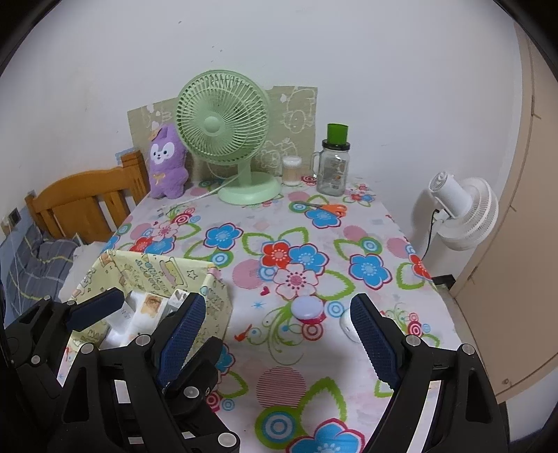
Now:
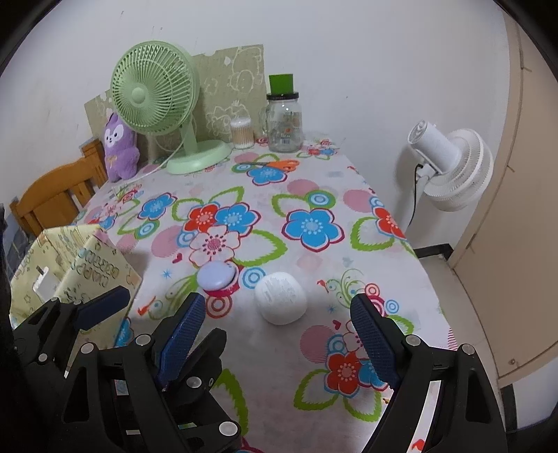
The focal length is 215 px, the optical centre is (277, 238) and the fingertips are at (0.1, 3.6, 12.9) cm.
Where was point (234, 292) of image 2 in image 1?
[322, 320]
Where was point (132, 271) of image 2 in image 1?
[229, 303]
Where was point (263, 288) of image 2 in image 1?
[347, 318]
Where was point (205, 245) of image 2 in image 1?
[288, 280]
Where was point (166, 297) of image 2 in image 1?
[263, 325]
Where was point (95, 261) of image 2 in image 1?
[212, 297]
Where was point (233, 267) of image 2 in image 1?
[319, 301]
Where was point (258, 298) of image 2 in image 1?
[348, 324]
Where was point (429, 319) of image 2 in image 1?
[448, 337]
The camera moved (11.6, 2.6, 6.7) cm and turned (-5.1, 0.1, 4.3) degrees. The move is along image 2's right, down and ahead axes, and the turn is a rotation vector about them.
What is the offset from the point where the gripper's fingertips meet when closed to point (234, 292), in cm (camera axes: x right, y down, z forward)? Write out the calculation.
Match in image 1: (322, 320)
Lens distortion: too large to triangulate
Depth ≈ 22.0 cm
Right of the camera ≈ -4.6 cm
Down from the camera ≈ 5.7 cm
Offset = (right, down, depth) − fingertips = (-4.6, 5.7, 22.0) − (0.1, 3.6, 12.9) = (-4.7, 2.1, 9.1) cm
Between the fingers? no
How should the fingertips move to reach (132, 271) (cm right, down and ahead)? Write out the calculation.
Match in image 1: (229, 303)
Lens distortion: too large to triangulate
Depth ≈ 21.7 cm
Right of the camera ≈ -17.6 cm
Down from the camera ≈ 4.1 cm
Offset = (right, down, depth) − fingertips = (-17.6, 4.1, 21.7) − (0.1, 3.6, 12.9) = (-17.7, 0.5, 8.8) cm
Between the fingers? no
